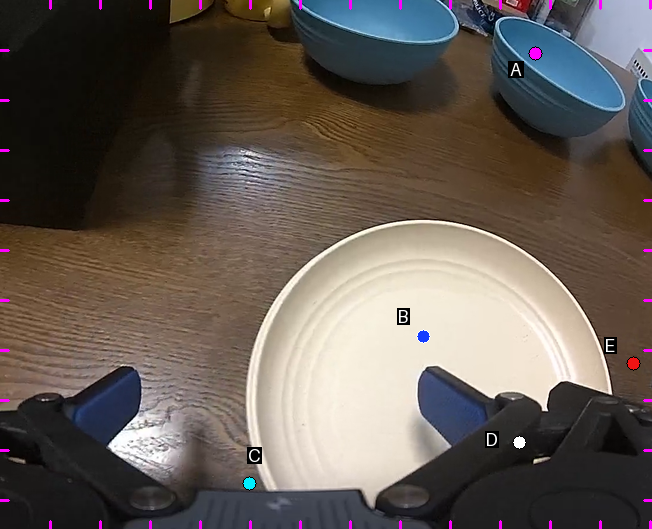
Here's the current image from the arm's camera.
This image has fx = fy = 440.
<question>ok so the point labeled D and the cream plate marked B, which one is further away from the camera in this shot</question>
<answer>The cream plate marked B</answer>
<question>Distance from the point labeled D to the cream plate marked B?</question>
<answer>16.0 centimeters</answer>
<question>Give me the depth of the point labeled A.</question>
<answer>39.8 centimeters</answer>
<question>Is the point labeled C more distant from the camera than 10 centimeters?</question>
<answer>Yes</answer>
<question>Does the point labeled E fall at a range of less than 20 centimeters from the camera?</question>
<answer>No</answer>
